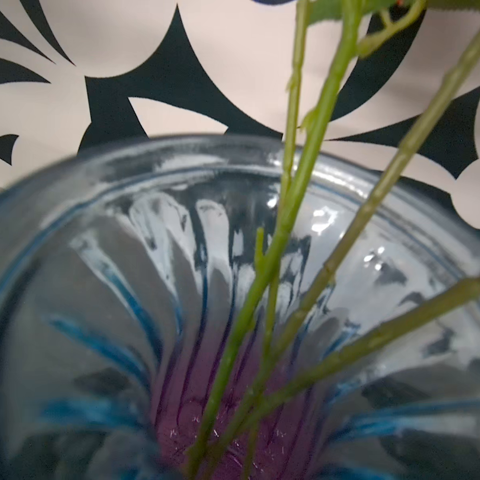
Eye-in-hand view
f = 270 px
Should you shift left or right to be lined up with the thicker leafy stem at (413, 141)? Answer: right
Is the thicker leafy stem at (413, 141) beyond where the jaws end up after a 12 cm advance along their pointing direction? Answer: yes
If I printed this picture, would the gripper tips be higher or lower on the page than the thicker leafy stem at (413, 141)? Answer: lower
